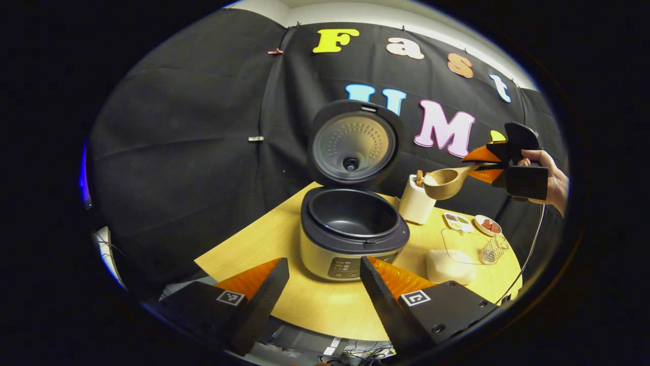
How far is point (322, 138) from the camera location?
0.363 metres

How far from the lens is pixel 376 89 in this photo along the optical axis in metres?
0.709

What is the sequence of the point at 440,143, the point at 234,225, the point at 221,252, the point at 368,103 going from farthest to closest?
1. the point at 234,225
2. the point at 440,143
3. the point at 221,252
4. the point at 368,103

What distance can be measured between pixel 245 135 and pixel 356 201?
0.751 metres

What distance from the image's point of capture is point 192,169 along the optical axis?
554 millimetres

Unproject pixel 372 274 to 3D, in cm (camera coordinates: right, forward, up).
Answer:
(3.6, 10.4, -7.7)

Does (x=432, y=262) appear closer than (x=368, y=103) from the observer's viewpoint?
No

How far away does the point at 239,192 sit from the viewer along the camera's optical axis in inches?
34.54

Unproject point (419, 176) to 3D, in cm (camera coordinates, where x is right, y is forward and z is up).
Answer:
(37.6, 57.7, 4.3)

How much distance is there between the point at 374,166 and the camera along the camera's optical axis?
1.401 feet

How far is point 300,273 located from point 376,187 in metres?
0.691

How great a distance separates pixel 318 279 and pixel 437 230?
526mm

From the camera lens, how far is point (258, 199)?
3.396 feet

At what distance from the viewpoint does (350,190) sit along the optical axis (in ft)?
1.416

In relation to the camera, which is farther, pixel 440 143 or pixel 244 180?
pixel 244 180

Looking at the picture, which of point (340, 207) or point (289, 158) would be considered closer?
point (340, 207)

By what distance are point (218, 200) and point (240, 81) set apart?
0.749m

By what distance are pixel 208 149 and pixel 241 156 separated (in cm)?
23.0

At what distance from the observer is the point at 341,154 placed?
405 mm

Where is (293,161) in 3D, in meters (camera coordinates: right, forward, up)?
(-0.196, 0.961, 0.166)

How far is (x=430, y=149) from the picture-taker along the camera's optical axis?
2.367 feet

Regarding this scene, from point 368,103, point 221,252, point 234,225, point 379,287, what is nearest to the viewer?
point 379,287

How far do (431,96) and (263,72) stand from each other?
99.3cm
